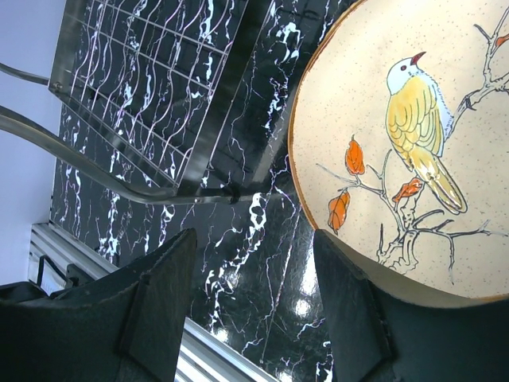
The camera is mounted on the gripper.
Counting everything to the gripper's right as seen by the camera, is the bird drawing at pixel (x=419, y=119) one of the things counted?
yes
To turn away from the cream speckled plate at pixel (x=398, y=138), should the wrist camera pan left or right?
left
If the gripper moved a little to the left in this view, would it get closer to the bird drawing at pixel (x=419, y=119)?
no
